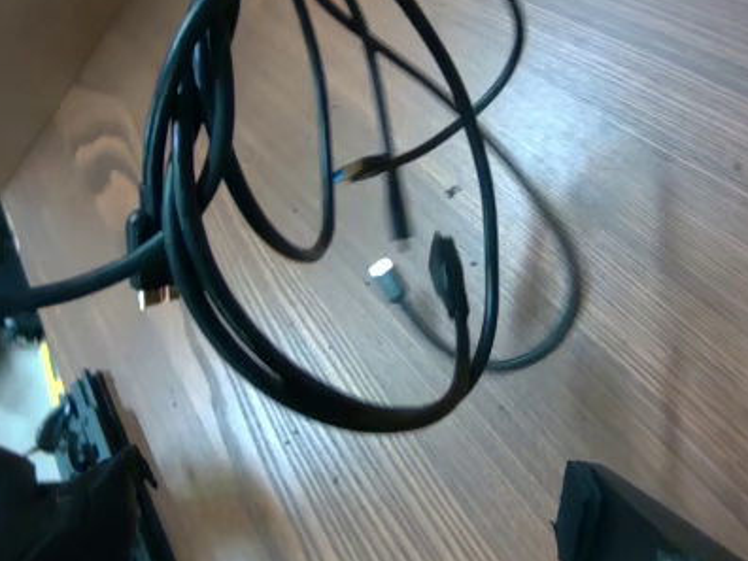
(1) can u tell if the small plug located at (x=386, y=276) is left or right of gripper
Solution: right
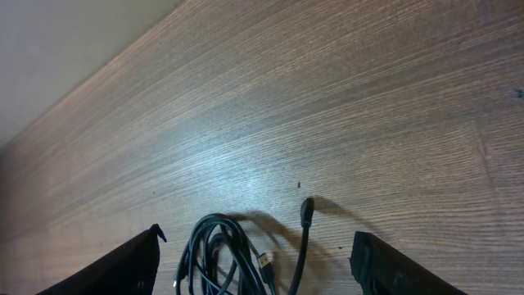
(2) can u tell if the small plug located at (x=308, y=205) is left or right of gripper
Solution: right
